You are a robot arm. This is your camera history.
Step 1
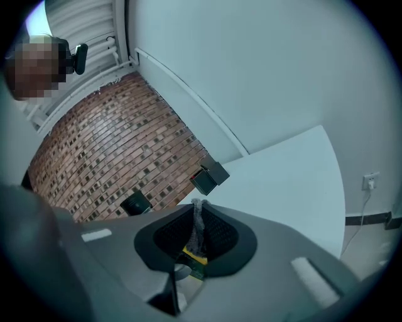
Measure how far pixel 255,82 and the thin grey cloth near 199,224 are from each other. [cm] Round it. 48 centimetres.
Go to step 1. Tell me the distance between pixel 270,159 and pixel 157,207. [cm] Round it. 82 centimetres.
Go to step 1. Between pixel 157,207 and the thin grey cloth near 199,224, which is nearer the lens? The thin grey cloth near 199,224.
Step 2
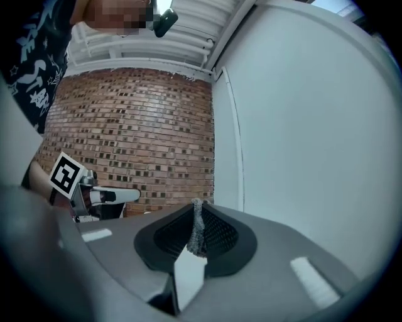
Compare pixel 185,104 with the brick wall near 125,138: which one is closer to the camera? The brick wall near 125,138.
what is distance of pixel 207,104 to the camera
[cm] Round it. 110 centimetres.
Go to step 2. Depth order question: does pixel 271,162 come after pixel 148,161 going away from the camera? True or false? False.
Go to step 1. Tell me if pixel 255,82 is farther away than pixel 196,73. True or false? False.
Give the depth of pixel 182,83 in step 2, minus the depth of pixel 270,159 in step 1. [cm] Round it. 72 centimetres.
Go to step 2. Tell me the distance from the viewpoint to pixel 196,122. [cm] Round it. 100 centimetres.
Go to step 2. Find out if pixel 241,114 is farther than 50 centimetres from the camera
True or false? True.
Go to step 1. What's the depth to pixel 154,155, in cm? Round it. 77 centimetres.
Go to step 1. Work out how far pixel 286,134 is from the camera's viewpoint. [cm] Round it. 32 centimetres.
